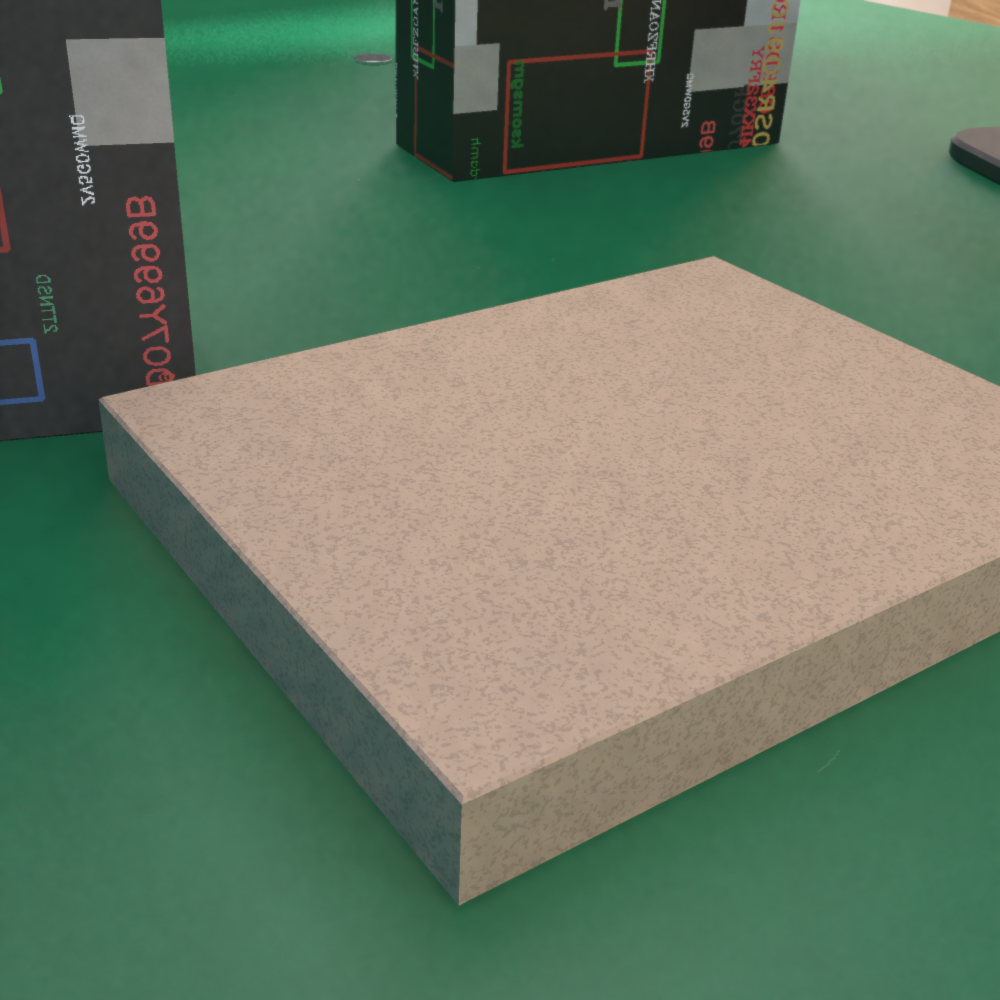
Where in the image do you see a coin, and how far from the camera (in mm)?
[372,59], 716 mm

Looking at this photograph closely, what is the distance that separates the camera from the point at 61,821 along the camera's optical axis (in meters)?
0.219

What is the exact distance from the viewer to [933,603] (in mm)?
252

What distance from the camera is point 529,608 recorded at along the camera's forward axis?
0.237 m

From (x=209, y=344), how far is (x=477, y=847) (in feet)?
0.749

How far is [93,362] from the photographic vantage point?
0.326m

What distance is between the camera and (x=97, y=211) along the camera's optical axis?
30.8cm

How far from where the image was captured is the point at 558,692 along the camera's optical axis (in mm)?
216

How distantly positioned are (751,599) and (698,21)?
38.5 cm

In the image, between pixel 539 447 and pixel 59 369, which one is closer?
pixel 539 447

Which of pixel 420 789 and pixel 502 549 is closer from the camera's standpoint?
pixel 420 789

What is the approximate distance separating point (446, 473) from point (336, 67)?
0.492 metres

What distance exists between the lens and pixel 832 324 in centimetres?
35.8

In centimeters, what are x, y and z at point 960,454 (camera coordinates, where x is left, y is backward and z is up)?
(-10.6, -29.5, 1.0)

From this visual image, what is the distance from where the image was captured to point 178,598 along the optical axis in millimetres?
275

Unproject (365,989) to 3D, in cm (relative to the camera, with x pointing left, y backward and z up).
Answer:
(2.0, -19.2, -7.4)

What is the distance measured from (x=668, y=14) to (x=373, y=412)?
0.321 meters

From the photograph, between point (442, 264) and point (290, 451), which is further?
point (442, 264)
